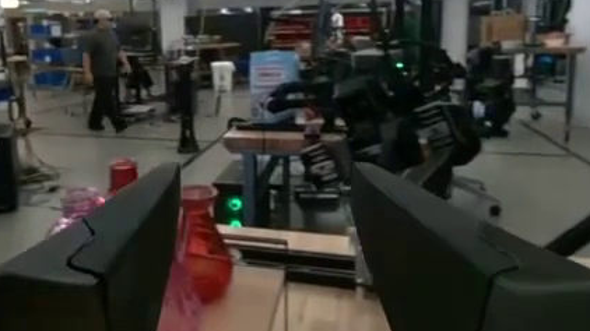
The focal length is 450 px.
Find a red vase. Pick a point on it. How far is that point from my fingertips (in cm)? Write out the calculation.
Where the fingertips would meet: at (272, 183), depth ≈ 11.0 cm
Red vase: at (207, 254), depth ≈ 42.2 cm
Forward = object depth − fingertip depth = 42.2 − 11.0 = 31.2 cm
Right of the fingertips ≈ -3.2 cm
Down from the fingertips ≈ 12.1 cm
Distance = √(forward² + right² + down²) = √(31.2² + (-3.2)² + 12.1²) = 33.6 cm
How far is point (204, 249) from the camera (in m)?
0.42
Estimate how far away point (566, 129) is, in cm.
473.1
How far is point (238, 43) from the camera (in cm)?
580.3
